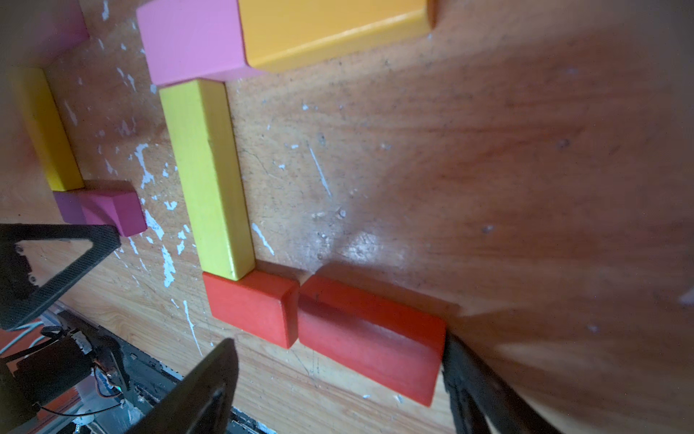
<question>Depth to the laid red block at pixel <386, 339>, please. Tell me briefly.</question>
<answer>I'd say 9.2 cm.</answer>
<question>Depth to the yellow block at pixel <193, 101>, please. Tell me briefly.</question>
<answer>I'd say 10.9 cm.</answer>
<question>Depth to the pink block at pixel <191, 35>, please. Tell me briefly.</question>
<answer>I'd say 9.7 cm.</answer>
